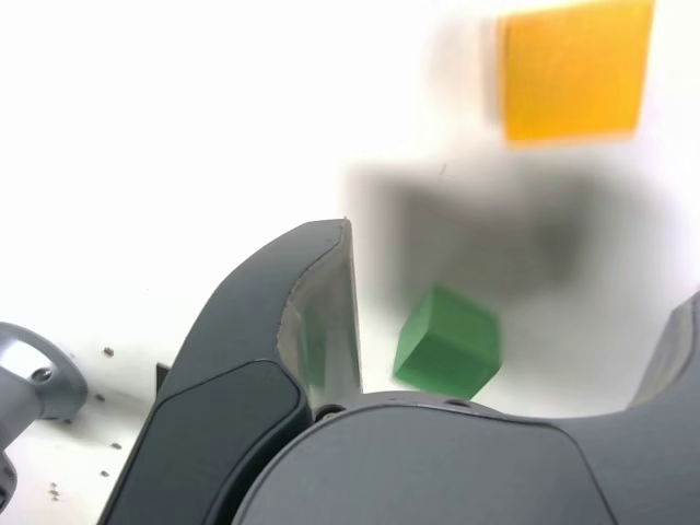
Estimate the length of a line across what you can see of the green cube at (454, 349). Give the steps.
Physical size ≈ 5.7 cm
Edge pixels: (402, 326), (499, 369)
Size in pixels = √((499 − 402)² + (369 − 326)²) = 106 px
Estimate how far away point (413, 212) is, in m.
0.21
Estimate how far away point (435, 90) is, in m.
0.18
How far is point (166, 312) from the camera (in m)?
0.29
